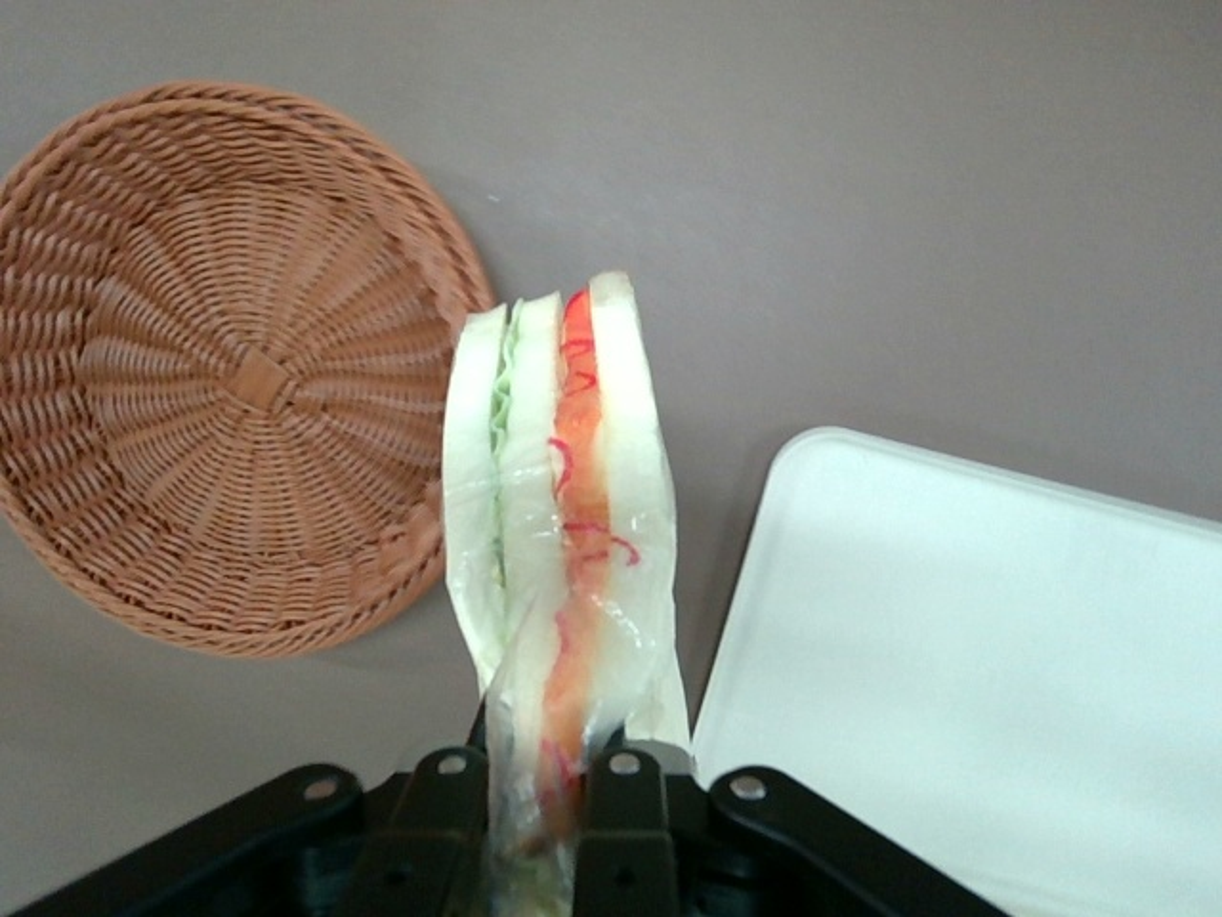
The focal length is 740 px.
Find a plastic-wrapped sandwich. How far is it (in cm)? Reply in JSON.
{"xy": [560, 556], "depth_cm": 15.5}
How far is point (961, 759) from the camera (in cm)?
44.9
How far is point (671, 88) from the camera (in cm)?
40.0
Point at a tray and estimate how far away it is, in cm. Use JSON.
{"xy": [991, 667], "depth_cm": 44.0}
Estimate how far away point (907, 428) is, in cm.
42.3
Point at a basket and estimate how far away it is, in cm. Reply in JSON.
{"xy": [210, 363], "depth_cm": 41.5}
